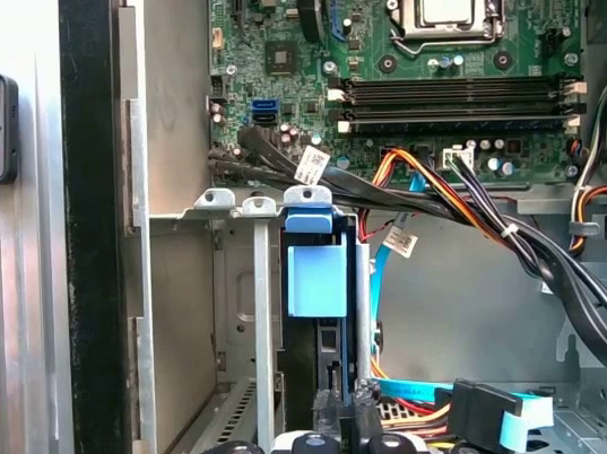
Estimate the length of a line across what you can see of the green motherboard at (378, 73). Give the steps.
True span ≈ 24.3 cm
Edges: (211, 73), (580, 73)
Span in pixels = 580 - 211 = 369 px
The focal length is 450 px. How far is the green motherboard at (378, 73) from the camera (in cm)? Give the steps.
Distance from the camera = focal length * true span / span in pixels = 450 * 24.3 / 369 = 29.6 cm
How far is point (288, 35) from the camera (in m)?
0.299
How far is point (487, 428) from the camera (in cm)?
11.4
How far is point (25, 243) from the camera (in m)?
0.334
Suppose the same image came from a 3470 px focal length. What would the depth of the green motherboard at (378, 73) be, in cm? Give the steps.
Distance from the camera = focal length * true span / span in pixels = 3470 * 24.3 / 369 = 228.5 cm
